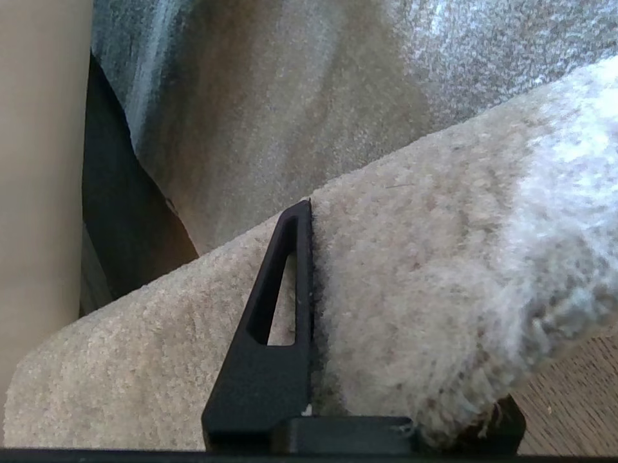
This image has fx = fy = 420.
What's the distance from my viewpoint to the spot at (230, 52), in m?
0.345 m
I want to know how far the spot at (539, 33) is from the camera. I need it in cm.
19.2 cm
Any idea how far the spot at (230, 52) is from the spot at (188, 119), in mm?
82 mm
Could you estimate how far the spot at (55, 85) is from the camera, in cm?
20.3 cm
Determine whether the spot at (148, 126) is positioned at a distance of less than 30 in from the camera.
Yes
